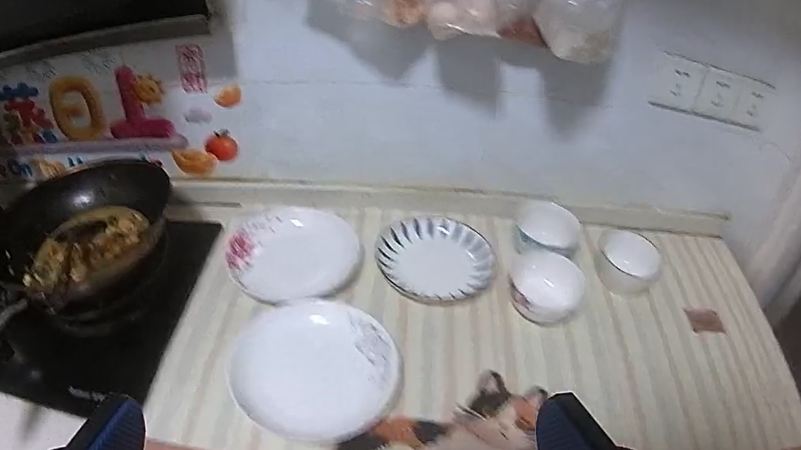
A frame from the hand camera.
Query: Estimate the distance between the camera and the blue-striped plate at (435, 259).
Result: 0.766 meters
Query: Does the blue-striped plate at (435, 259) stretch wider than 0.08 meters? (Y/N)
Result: Y
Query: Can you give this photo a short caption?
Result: Plates and bowls on a kitchen counter
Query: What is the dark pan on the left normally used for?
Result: It is normally used for frying or stir-frying food.
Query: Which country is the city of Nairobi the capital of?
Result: Kenya
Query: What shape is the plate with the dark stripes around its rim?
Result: Round
